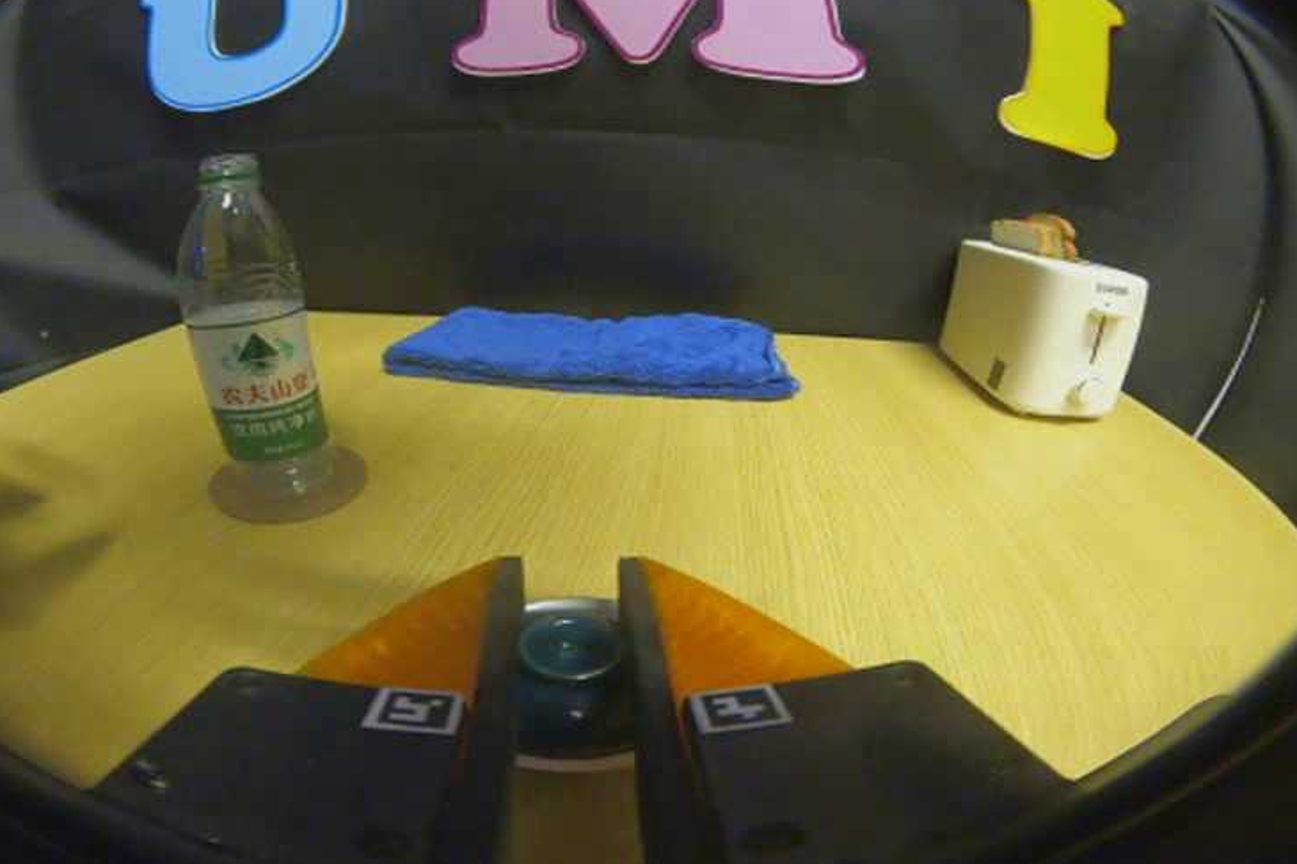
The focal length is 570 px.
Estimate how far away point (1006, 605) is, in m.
0.194
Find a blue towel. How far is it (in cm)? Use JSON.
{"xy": [645, 352], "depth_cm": 54.1}
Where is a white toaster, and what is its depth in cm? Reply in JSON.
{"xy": [1040, 322], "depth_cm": 36.8}
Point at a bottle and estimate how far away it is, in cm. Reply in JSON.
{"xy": [290, 477], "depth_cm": 31.1}
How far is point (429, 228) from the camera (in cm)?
65.5
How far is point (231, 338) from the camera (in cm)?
26.3
